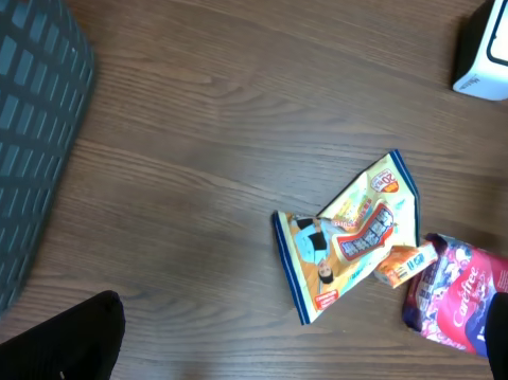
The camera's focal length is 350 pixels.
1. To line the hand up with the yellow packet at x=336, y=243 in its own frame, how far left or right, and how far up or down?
1.8 in right, 6.8 in down.
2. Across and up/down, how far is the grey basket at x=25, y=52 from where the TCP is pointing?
8.6 in left, 2.0 in up.
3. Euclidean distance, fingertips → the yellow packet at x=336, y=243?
13.0 in.
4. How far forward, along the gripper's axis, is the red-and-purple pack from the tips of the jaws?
10.4 in.
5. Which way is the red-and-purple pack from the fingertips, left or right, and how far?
7.6 in right.
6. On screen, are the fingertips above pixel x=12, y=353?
Yes.
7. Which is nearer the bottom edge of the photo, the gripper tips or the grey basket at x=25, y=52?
The gripper tips.
